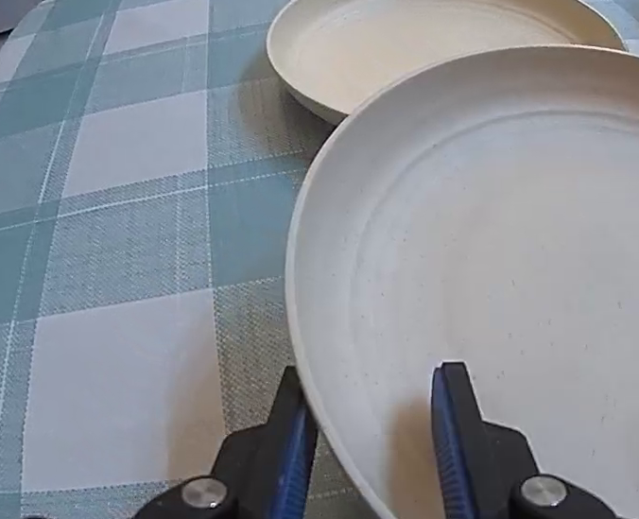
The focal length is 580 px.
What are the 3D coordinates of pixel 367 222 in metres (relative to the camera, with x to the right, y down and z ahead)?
(0.013, -0.010, 0.159)

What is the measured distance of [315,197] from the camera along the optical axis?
0.481ft

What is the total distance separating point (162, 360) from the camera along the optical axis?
20.2cm

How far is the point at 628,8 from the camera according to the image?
35.9cm

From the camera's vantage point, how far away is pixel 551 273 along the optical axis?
155 millimetres

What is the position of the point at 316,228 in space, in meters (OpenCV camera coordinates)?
(-0.001, -0.008, 0.145)

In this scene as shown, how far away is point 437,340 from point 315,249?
0.126 feet

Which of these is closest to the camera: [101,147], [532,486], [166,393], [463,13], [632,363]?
[532,486]

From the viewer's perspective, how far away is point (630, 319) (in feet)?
0.473

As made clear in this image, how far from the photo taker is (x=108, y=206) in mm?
259

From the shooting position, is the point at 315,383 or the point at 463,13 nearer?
the point at 315,383

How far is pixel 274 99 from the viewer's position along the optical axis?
11.96 inches

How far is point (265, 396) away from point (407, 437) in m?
0.074

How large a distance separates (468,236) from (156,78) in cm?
24.5

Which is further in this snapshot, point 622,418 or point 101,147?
point 101,147

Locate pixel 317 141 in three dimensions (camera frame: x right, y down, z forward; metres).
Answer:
(-0.002, -0.057, 0.276)

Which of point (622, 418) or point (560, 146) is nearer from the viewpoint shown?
point (622, 418)

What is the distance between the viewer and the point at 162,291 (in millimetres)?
223

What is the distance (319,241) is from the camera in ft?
0.476

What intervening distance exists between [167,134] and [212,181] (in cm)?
5.1

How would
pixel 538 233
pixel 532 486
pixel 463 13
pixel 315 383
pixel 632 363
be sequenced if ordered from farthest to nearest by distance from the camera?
pixel 463 13 > pixel 538 233 > pixel 632 363 > pixel 315 383 > pixel 532 486

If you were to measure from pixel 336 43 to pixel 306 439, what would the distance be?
0.892ft

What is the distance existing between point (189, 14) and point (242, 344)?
0.289m
